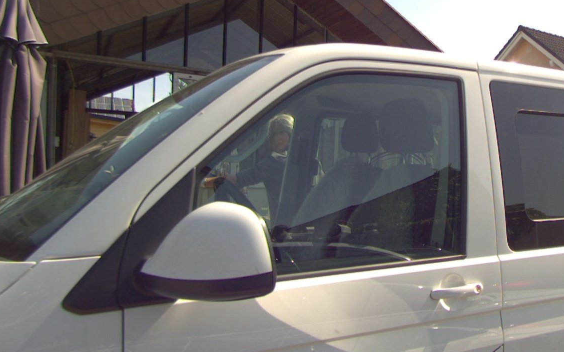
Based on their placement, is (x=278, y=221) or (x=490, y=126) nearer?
(x=490, y=126)

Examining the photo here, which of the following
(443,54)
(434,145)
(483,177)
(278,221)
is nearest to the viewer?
(483,177)

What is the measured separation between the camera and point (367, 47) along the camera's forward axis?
148cm

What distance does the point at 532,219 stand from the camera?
1.67 m

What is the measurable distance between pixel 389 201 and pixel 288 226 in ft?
3.69

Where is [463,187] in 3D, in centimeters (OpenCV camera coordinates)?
(53, 3, 139)

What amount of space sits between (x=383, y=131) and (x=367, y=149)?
4.6 inches

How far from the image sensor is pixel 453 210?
1.57 m

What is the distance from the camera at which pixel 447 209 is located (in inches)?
57.2

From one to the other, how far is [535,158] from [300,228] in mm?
1479

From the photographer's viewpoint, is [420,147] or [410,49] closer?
[410,49]

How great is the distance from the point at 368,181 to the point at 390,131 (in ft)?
0.80

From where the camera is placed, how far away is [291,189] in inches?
118

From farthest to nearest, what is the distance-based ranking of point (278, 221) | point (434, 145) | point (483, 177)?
point (278, 221)
point (434, 145)
point (483, 177)

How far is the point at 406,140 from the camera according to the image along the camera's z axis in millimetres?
1662

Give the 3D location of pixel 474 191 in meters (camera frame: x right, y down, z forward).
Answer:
(0.55, 0.04, 1.36)

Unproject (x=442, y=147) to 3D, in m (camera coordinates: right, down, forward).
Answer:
(0.53, -0.09, 1.59)

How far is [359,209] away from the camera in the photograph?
2.04 metres

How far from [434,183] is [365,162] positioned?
239 mm

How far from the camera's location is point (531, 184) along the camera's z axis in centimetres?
159

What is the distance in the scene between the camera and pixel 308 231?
2.76 meters

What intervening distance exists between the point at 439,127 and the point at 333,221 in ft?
2.73
